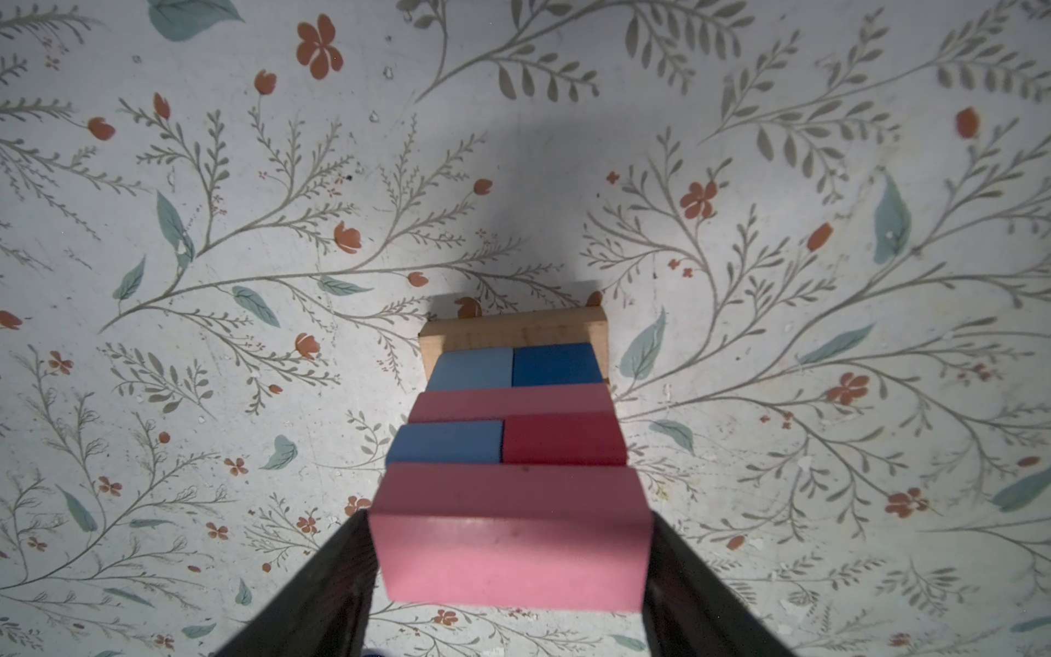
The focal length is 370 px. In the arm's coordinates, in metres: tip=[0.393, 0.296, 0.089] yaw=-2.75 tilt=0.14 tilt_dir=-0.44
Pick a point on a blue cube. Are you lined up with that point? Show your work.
Blue cube: at (443, 441)
Where the gripper would land: (502, 530)
Offset right in the picture ≈ -0.017 m
Offset up in the picture ≈ 0.018 m
Picture right, in the arm's axes = (cos(yaw), sin(yaw)) = (cos(-2.75), sin(-2.75)) = (-0.924, -0.382)
Picture up, in the arm's axes = (-sin(yaw), cos(yaw)) = (0.382, -0.924)
Move = offset right · picture right + offset up · picture up = -0.017 · (-0.924, -0.382) + 0.018 · (0.382, -0.924) = (0.023, -0.010) m
Goal = tip + move = (0.393, 0.296) + (0.023, -0.010) = (0.416, 0.286) m
Length of the move = √(0.023² + (-0.010)²) = 0.025 m
Lined up (within 0.02 m)? 0.025 ≥ 0.02, so no
